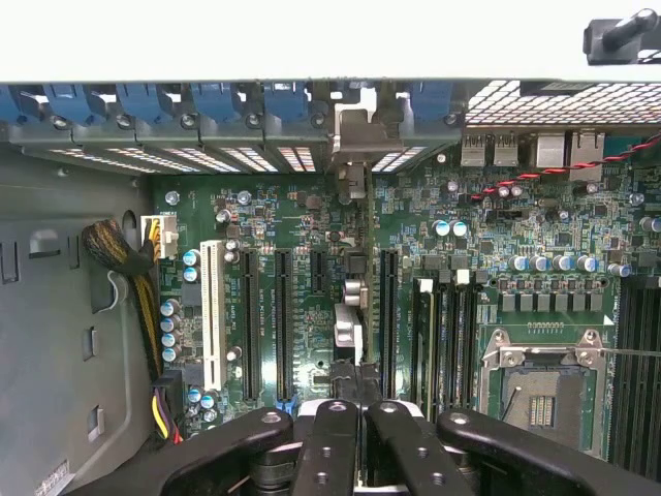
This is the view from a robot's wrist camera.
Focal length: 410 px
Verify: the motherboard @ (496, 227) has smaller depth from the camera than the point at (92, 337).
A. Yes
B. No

B. No

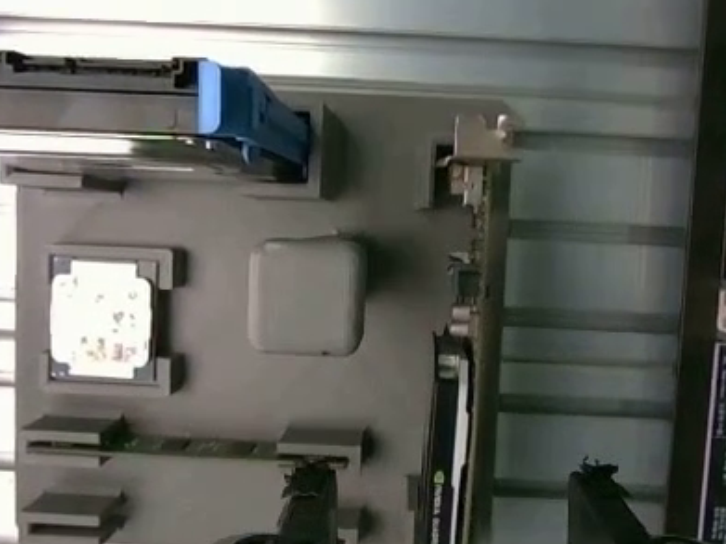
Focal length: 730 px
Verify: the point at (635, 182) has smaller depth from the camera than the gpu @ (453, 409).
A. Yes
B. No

B. No

